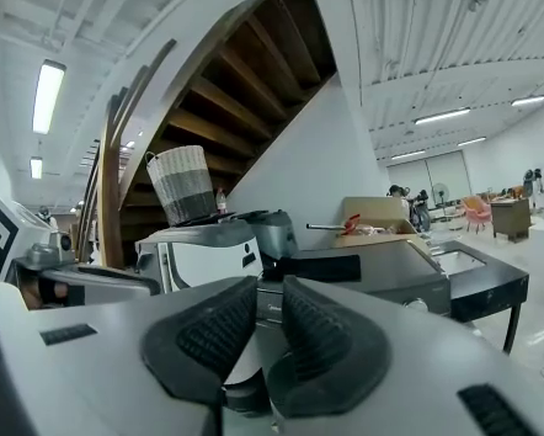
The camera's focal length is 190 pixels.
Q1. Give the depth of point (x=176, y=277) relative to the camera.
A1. 0.876 m.

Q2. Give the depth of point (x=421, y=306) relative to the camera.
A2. 0.377 m.

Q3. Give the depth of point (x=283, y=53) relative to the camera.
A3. 1.216 m.

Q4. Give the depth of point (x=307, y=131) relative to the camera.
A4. 1.869 m.

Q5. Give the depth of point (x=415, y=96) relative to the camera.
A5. 2.241 m.

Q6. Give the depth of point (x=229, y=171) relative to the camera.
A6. 1.958 m.

